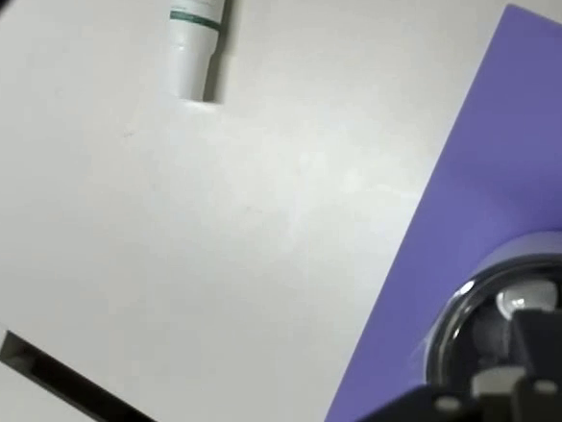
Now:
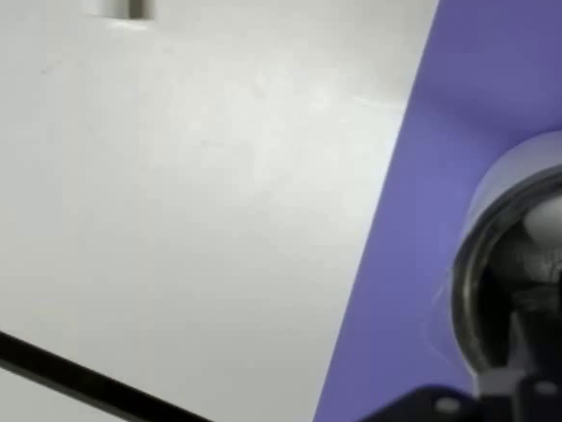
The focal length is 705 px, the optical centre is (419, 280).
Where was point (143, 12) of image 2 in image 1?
[215, 97]
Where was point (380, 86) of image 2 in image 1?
[402, 178]
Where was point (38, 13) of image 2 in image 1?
[129, 89]
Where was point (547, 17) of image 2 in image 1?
[546, 137]
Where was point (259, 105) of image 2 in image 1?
[298, 182]
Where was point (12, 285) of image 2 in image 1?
[62, 312]
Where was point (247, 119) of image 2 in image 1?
[286, 193]
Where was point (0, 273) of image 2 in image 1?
[54, 300]
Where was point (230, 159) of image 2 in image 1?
[267, 224]
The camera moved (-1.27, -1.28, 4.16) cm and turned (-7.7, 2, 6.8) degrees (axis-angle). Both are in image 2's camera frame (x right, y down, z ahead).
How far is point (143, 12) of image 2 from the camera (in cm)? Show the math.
Match in image 1: (215, 97)
Lens distortion: small
With the camera's turn undone = (215, 97) rotated by (7.7, -2, -6.8) degrees = (151, 18)
Disparity in x = 151 - 143 = 8 px, too small to triangulate
Depth by eye: about 29.8 cm
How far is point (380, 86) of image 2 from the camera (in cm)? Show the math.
Match in image 1: (402, 178)
Lens distortion: small
With the camera's turn undone = (402, 178) rotated by (7.7, -2, -6.8) degrees = (358, 83)
Disparity in x = 358 - 380 = -22 px
Pixels from centre = 358 - 419 = -61 px
Depth = (focal length * move right - pixels from centre * move ahead) / disparity = (705 * (-1.27) - (-61) * 4.16) / (-22) = (-895.35 - (-253.76)) / (-22) = -641.59 / (-22) = 29.2 cm
